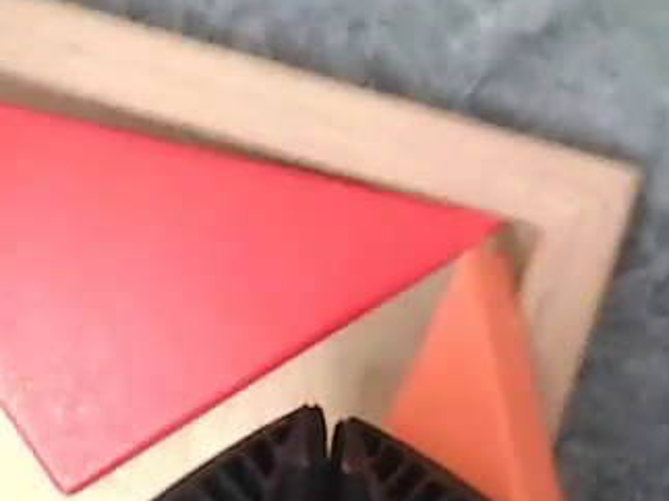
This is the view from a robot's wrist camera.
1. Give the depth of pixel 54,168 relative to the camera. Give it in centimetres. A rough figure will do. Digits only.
12
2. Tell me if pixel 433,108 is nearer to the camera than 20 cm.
Yes
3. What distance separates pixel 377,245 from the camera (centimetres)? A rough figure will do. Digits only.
12
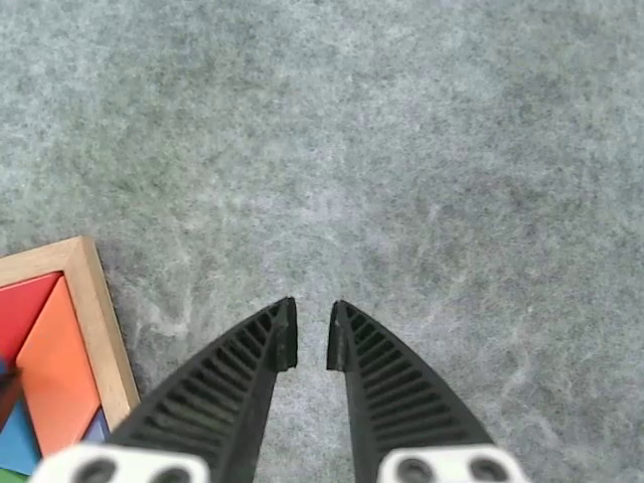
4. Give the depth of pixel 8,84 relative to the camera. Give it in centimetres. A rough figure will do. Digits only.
18
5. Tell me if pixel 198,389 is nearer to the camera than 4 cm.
No
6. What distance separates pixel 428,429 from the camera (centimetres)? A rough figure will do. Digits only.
9
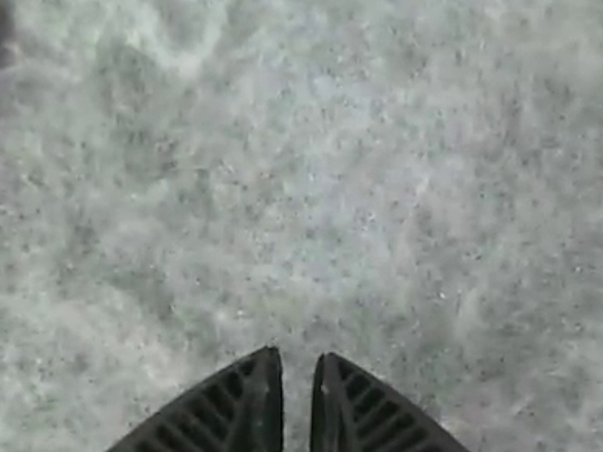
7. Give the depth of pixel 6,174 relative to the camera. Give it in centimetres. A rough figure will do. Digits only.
14
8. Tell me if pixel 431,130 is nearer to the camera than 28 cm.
Yes
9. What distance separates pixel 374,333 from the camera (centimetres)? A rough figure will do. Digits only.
15
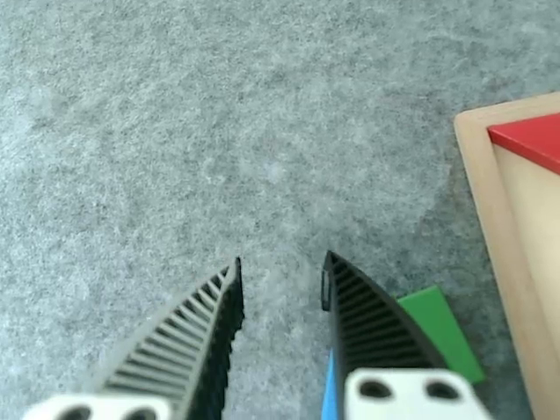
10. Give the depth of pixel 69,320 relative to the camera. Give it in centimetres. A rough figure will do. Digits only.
19
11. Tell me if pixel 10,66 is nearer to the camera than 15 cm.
No
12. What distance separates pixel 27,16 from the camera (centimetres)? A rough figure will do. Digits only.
26
